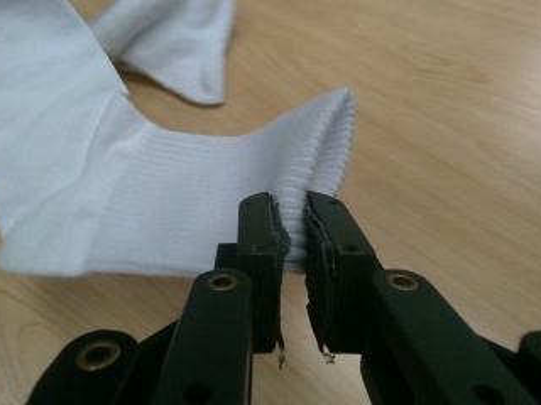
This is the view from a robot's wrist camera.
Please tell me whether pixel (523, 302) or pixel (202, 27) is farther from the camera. I'd go with pixel (202, 27).
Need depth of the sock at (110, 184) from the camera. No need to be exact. It's 6 inches away.
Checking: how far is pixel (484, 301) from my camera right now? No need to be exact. I'd estimate 7 inches.
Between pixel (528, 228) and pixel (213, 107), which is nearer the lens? It's pixel (528, 228).
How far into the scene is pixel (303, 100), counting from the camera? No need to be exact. Its depth is about 9 inches.
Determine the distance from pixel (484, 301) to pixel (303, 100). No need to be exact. Roughly 6 inches in a straight line.
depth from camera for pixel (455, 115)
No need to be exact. About 9 inches.
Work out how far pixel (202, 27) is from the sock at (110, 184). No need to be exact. My estimate is 6 inches.
